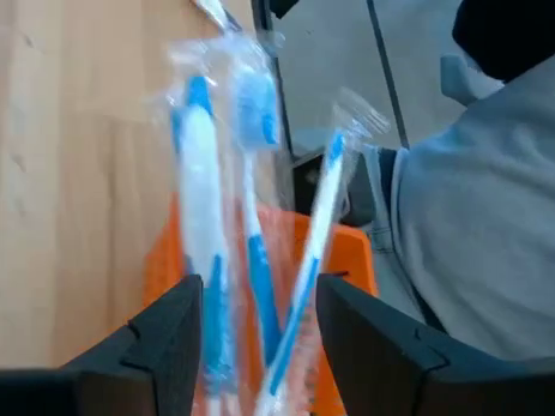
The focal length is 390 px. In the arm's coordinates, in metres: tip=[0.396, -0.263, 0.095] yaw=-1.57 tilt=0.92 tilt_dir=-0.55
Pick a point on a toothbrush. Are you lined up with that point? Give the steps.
Toothbrush: pixel (206, 246)
Spot straight below the gripper: (130, 325)
Offset right in the image ≈ -0.001 m
Offset up in the image ≈ 0.019 m
Image right, in the arm's axes = (cos(yaw), sin(yaw)) = (cos(-1.57), sin(-1.57)) = (0.001, -1.000)
Image up, in the arm's axes = (-sin(yaw), cos(yaw)) = (1.000, 0.001)
Move = offset right · image right + offset up · image up = -0.001 · (0.001, -1.000) + 0.019 · (1.000, 0.001) = (0.019, 0.001) m
New position = tip + move = (0.396, -0.263) + (0.019, 0.001) = (0.415, -0.262) m
Distance to move = √(0.019² + 0.001²) = 0.019 m
Lined up (within 0.02 m)? 0.019 < 0.02, so yes
